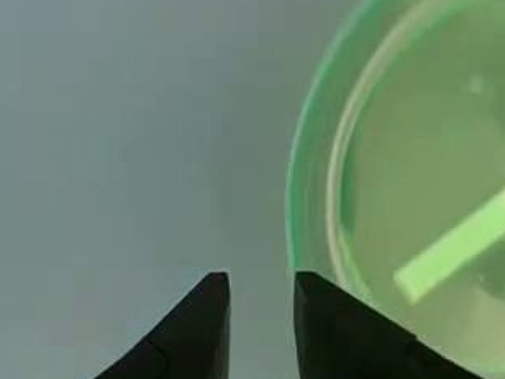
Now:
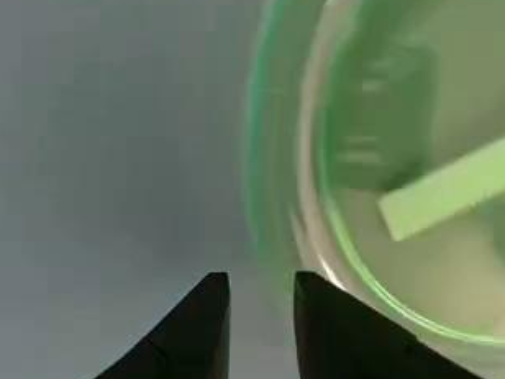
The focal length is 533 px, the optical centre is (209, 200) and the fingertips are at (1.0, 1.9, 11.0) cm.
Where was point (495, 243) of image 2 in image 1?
[492, 290]
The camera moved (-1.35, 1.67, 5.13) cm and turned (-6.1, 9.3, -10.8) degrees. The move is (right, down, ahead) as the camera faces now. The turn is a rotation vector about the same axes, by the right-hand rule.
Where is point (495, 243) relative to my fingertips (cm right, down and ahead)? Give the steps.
Same point in image 1: (492, 290)
Lens distortion: small
Without the rotation = (492, 290) rotated by (6.1, -9.3, 10.8) degrees = (371, 268)
Parallax in x = 371 − 495 = -124 px
Pixels from centre = 371 − 209 = 162 px
Depth = (focal length × move right − pixels from centre × move ahead) ÷ parallax = (533 × (-1.35) − 162 × 5.13) ÷ (-124) = (-719.55 − 831.06) ÷ (-124) = -1550.61 ÷ (-124) = 12.5 cm
Right of the camera = (x − centre x) × depth ÷ focal length = (495 − 209) × 12.5 ÷ 533 = 6.7 cm
Down from the camera = (y − centre y) × depth ÷ focal length = (243 − 200) × 12.5 ÷ 533 = 1.0 cm
Offset = (right, down, depth) − fingertips = (6.7, 1.0, 12.5) − (1.0, 1.9, 11.0) = (5.7, -0.9, 1.5) cm
Would closing now pinch that exact spot? no
